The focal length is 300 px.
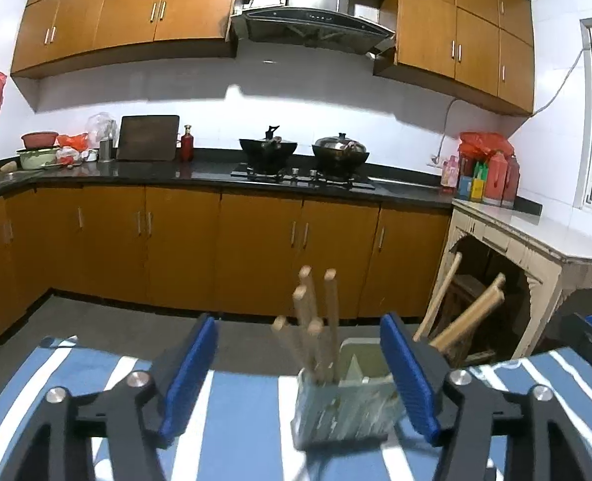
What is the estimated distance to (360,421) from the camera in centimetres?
30.4

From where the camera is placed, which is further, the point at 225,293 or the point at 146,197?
the point at 225,293

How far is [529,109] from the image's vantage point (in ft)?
4.893

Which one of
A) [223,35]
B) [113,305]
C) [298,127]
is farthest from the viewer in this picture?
[298,127]

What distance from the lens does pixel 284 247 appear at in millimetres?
1466

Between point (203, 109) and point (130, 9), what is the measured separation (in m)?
0.840

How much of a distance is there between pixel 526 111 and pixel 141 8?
250.8cm

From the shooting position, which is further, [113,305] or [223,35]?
[113,305]

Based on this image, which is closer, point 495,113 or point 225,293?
point 225,293

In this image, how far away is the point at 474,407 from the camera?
2.56 inches

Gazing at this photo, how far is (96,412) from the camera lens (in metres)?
0.064

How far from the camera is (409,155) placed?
1921 millimetres

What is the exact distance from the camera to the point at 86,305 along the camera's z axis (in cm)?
147.2

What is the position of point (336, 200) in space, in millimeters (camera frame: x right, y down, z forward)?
(188, -188, 1407)

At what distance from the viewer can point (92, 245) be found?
1375 mm

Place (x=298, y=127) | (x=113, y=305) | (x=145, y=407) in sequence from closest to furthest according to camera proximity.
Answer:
(x=145, y=407), (x=113, y=305), (x=298, y=127)

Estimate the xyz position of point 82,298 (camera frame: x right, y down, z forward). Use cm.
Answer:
(-132.7, 35.6, 151.3)

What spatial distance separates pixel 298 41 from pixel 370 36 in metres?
0.469

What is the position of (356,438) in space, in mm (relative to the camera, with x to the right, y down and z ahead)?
(77, 252, 321)

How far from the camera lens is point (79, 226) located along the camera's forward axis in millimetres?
1330

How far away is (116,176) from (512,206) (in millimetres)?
2455

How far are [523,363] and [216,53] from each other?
200.5cm

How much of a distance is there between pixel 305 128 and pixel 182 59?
93.7 cm
